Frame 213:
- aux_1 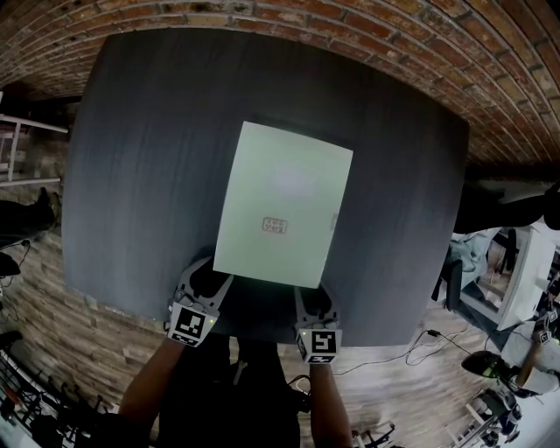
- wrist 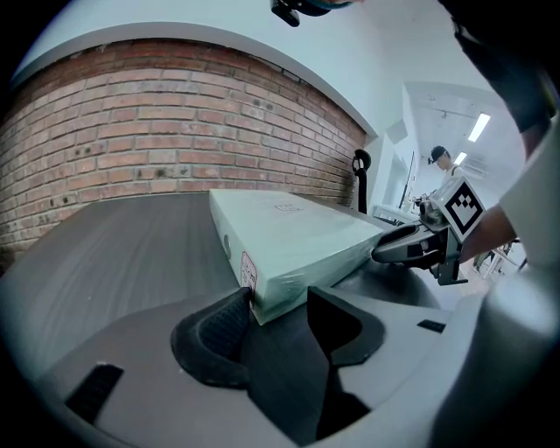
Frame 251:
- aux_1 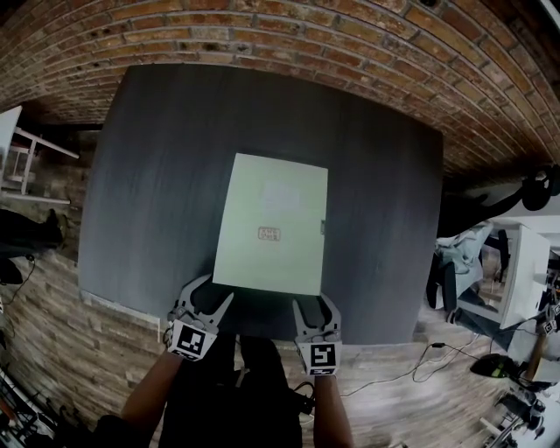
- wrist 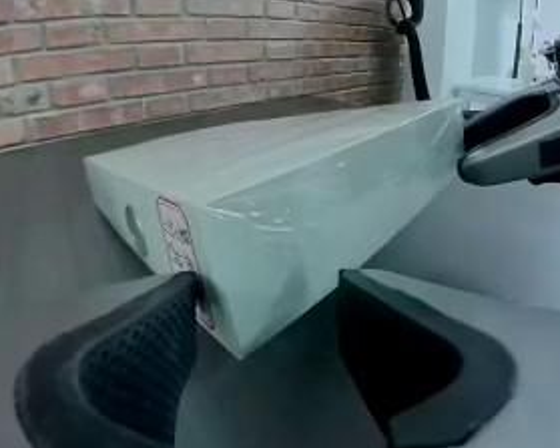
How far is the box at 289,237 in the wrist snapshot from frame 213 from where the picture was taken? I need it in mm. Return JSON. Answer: {"result_mm": 136}
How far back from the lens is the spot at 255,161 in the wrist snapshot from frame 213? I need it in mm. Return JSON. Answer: {"result_mm": 611}
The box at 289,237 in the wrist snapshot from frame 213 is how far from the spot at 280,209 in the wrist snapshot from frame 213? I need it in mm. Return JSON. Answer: {"result_mm": 85}
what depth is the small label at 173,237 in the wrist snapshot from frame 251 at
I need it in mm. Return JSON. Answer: {"result_mm": 121}
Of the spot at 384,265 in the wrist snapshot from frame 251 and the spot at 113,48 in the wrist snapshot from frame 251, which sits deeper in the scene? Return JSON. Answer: {"result": "spot at 113,48 in the wrist snapshot from frame 251"}
